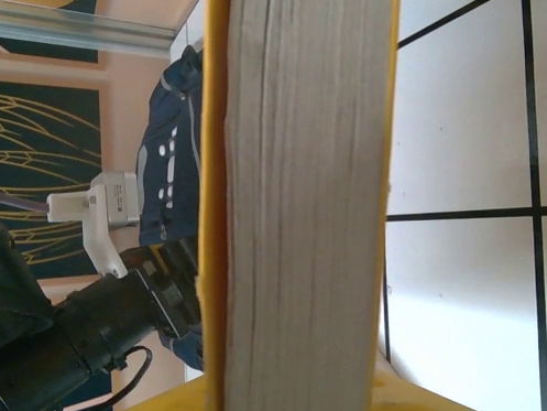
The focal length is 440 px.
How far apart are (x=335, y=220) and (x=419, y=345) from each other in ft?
0.727

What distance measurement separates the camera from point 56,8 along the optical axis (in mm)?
666

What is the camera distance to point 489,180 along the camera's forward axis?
0.202 metres

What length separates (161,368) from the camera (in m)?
0.731

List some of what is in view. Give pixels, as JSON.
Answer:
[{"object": "bag", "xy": [168, 143]}]

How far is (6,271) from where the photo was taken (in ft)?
0.825

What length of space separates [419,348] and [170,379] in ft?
1.963

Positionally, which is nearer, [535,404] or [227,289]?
[227,289]

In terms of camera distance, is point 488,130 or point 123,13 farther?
point 123,13

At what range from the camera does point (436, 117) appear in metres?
0.230

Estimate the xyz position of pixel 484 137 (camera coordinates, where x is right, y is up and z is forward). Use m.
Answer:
(0.100, 0.032, 0.204)

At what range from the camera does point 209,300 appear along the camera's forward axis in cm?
5.0

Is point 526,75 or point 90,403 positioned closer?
point 526,75

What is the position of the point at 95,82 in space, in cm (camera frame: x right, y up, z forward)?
(-29.4, 20.3, 73.0)

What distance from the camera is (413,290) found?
0.809ft

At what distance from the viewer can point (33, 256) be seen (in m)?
0.675

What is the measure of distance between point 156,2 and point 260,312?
70.1 cm

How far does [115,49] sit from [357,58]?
765 mm
